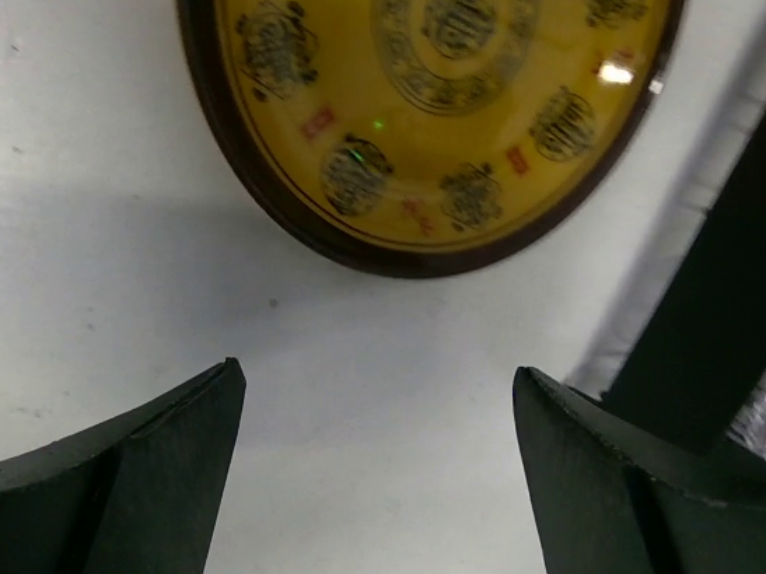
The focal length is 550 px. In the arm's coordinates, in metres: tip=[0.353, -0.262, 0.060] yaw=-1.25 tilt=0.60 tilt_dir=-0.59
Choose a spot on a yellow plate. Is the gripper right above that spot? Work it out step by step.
Yellow plate: at (418, 118)
Going straight down, the gripper lands at: (316, 302)
Gap right in the image ≈ 0.034 m
Gap up in the image ≈ 0.057 m
Image right, in the arm's axes = (cos(yaw), sin(yaw)) = (cos(-1.25), sin(-1.25)) = (0.315, -0.949)
Image up, in the arm's axes = (-sin(yaw), cos(yaw)) = (0.949, 0.315)
Move = gap right * image right + gap up * image up = 0.034 * (0.315, -0.949) + 0.057 * (0.949, 0.315) = (0.065, -0.014) m
Goal = tip + move = (0.353, -0.262) + (0.065, -0.014) = (0.418, -0.276) m
Distance to move = sqrt(0.065^2 + (-0.014)^2) = 0.066 m
Lined up (within 0.02 m)? 0.066 >= 0.02, so no
